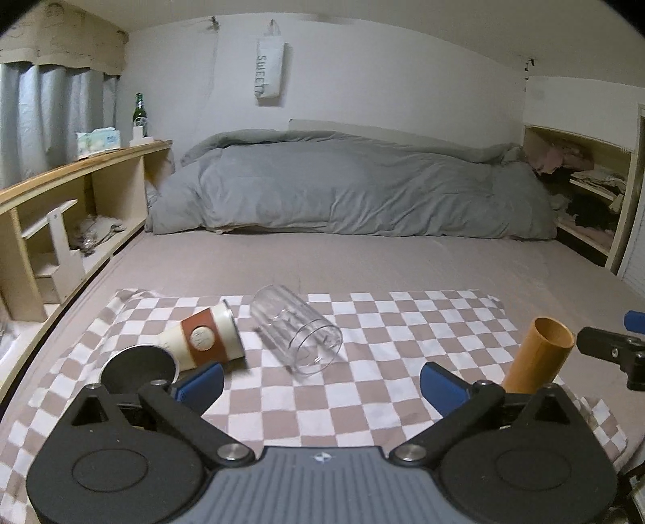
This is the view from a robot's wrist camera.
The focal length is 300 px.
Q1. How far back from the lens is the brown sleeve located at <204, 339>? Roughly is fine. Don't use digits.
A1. fourteen inches

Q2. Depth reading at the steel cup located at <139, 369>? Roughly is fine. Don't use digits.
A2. ten inches

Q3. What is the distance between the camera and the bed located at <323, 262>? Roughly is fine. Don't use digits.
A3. thirty-five inches

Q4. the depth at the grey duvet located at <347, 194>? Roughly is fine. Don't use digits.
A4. forty-three inches

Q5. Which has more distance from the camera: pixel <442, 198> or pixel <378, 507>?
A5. pixel <442, 198>

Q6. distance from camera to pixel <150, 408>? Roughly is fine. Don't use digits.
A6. three inches

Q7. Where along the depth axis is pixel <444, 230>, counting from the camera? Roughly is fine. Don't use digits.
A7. forty-six inches

